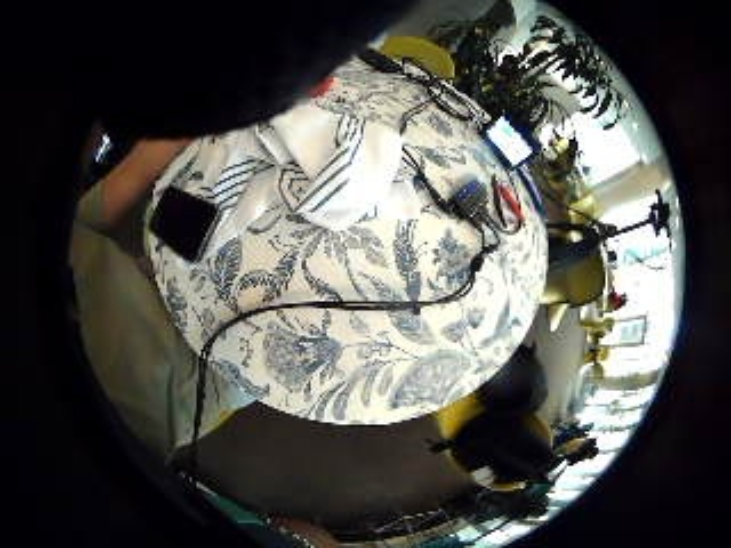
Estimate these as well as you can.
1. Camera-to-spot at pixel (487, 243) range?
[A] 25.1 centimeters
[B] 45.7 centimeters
[A] 25.1 centimeters
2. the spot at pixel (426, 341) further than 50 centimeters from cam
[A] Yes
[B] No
[B] No
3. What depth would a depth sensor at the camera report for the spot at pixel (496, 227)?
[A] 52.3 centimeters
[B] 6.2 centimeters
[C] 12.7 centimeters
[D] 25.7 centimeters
[D] 25.7 centimeters
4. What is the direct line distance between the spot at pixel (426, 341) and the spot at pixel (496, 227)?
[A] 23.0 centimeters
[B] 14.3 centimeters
[A] 23.0 centimeters
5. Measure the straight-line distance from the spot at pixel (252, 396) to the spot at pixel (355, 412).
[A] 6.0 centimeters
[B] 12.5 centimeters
[B] 12.5 centimeters
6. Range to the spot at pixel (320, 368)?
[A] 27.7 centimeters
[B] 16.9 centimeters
[B] 16.9 centimeters
